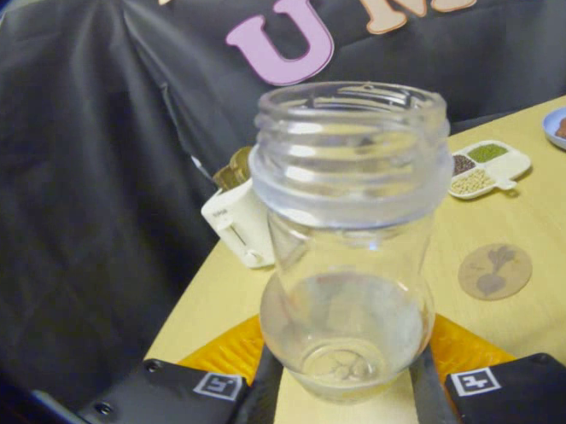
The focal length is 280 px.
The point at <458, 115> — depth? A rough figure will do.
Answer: 60 centimetres.
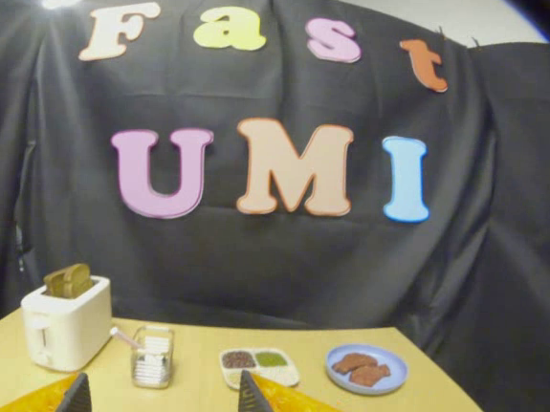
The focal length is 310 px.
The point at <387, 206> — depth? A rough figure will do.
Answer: 97 centimetres.
